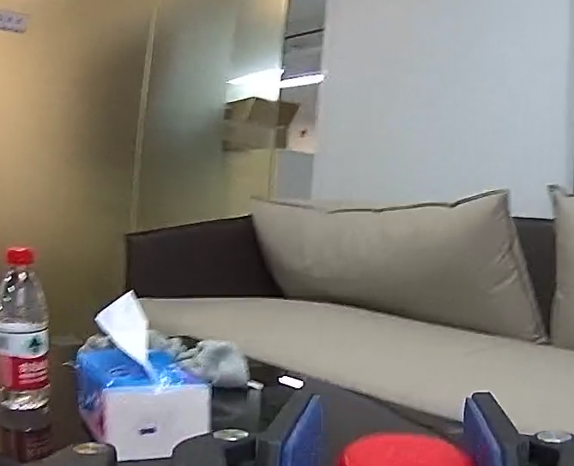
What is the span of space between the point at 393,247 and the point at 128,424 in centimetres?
121.1

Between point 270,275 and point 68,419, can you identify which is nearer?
point 68,419

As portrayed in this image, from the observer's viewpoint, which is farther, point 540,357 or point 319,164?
point 319,164

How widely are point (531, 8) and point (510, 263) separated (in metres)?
0.894

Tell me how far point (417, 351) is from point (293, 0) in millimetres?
3526

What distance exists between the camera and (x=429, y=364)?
1241 millimetres

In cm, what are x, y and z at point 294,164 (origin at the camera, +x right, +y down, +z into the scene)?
(4.9, -47.0, 441.7)

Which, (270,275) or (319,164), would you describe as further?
(319,164)

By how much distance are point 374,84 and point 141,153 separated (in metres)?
1.759

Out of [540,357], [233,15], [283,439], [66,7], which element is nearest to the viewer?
[283,439]

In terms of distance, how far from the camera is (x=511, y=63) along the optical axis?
191.2cm

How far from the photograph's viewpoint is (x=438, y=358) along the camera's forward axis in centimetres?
128.7

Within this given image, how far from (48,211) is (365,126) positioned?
1866 millimetres

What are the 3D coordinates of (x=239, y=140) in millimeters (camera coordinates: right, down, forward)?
(-312, -599, 4118)

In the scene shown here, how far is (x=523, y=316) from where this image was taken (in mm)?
1561

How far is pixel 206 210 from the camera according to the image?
4.004m

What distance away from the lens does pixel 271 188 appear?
4.342 metres

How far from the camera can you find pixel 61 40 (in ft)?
10.586

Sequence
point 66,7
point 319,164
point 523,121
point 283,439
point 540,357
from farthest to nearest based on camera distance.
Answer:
point 66,7 > point 319,164 > point 523,121 > point 540,357 > point 283,439

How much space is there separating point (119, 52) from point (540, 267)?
2.716m

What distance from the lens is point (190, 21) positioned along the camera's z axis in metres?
3.743

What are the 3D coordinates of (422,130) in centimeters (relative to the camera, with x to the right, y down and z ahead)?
(46.4, -35.9, 217.3)

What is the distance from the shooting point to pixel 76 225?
11.226 ft
